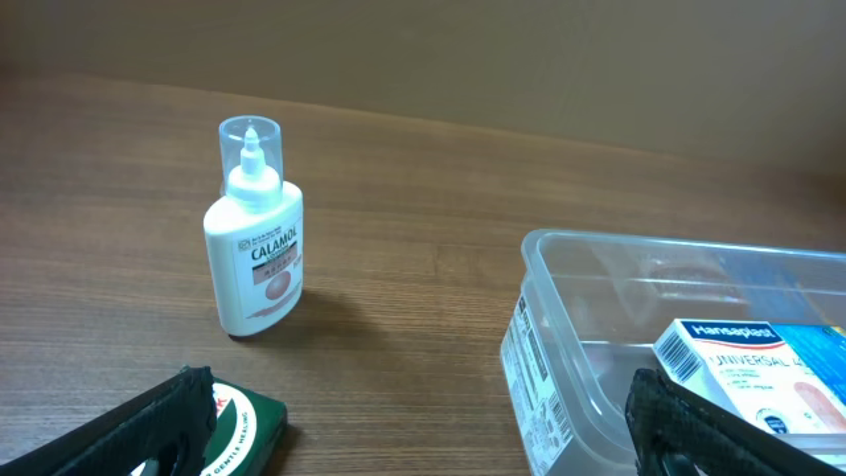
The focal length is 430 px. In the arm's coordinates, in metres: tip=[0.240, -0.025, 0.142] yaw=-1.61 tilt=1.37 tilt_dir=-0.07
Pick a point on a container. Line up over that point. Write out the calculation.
Container: at (610, 286)
Where the gripper would land: below the picture
Error right in the picture ≈ 0.144 m
Error up in the picture ≈ 0.154 m
Picture right, in the arm's axes = (cos(yaw), sin(yaw)) = (cos(-1.61), sin(-1.61)) = (-0.039, -0.999)
Picture up, in the arm's axes = (-sin(yaw), cos(yaw)) = (0.999, -0.039)
Move = error right × picture right + error up × picture up = 0.144 × (-0.039, -0.999) + 0.154 × (0.999, -0.039) = (0.148, -0.150) m
Goal = tip + move = (0.240, -0.025) + (0.148, -0.150) = (0.388, -0.175) m
Length of the move = √(0.148² + (-0.150)²) = 0.211 m
Lined up to begin with (within 0.02 m)? 0.211 ≥ 0.02, so no
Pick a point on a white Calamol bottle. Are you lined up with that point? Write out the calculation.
White Calamol bottle: at (254, 218)
Where the gripper would land: below the picture
Error right in the picture ≈ -0.081 m
Error up in the picture ≈ 0.132 m
Picture right, in the arm's axes = (cos(yaw), sin(yaw)) = (cos(-1.61), sin(-1.61)) = (-0.039, -0.999)
Picture up, in the arm's axes = (-sin(yaw), cos(yaw)) = (0.999, -0.039)
Move = error right × picture right + error up × picture up = -0.081 × (-0.039, -0.999) + 0.132 × (0.999, -0.039) = (0.135, 0.076) m
Goal = tip + move = (0.240, -0.025) + (0.135, 0.076) = (0.375, 0.051) m
Length of the move = √(0.135² + 0.076²) = 0.155 m
Lined up (within 0.02 m)? 0.155 ≥ 0.02, so no
